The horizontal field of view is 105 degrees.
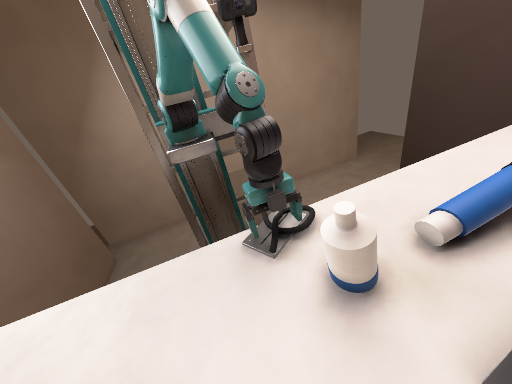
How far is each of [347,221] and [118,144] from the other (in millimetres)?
2024

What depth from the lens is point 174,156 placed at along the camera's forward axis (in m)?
0.648

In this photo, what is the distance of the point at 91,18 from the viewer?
0.625 meters

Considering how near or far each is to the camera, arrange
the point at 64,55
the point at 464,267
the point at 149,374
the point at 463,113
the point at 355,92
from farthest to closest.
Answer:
the point at 355,92, the point at 64,55, the point at 463,113, the point at 464,267, the point at 149,374

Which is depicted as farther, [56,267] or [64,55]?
[64,55]

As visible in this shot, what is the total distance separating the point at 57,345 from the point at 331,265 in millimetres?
480

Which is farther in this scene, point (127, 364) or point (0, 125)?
point (0, 125)

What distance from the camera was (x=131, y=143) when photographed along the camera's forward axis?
5.721ft

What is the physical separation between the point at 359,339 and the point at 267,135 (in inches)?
12.27

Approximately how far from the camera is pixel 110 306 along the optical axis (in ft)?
1.251

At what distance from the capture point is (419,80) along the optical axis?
45.47 inches

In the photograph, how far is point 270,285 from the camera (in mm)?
345

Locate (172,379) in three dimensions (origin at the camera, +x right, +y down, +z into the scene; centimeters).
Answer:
(-11.0, 24.7, 25.9)

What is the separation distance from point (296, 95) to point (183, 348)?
7.207 feet

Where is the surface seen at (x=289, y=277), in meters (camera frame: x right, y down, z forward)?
(0.060, 0.153, 0.350)

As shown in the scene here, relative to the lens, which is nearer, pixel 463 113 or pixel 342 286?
pixel 342 286

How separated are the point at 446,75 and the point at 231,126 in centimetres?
117.4

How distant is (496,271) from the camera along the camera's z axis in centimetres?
28.5

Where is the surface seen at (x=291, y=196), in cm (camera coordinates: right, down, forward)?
(7.1, 0.9, 39.4)

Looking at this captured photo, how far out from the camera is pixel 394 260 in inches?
13.17

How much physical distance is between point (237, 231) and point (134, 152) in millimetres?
1340

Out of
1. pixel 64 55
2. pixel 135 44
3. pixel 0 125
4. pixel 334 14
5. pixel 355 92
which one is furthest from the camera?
pixel 355 92

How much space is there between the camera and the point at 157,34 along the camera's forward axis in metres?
0.403
